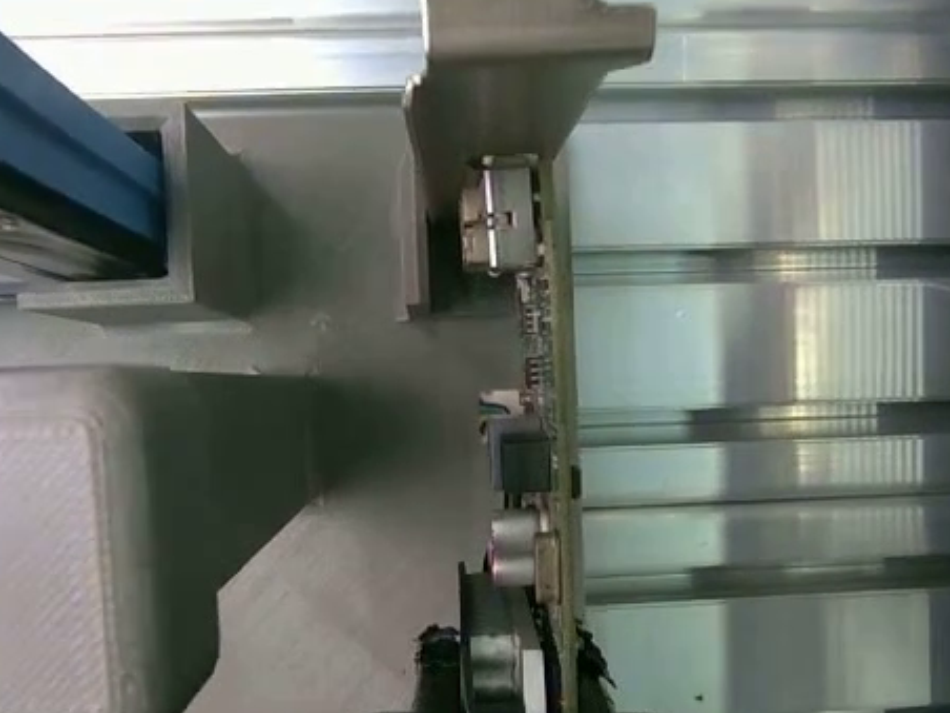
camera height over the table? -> The camera is at 201 millimeters.
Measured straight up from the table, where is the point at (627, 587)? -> It's 0 millimeters up.
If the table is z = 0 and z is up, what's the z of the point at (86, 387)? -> Its height is 142 millimeters.
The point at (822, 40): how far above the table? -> It's 0 millimeters up.
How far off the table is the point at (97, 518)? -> It's 143 millimeters up.
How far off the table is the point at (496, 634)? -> Its height is 81 millimeters.
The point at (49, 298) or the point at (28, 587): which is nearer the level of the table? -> It's the point at (49, 298).
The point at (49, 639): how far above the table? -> It's 143 millimeters up.
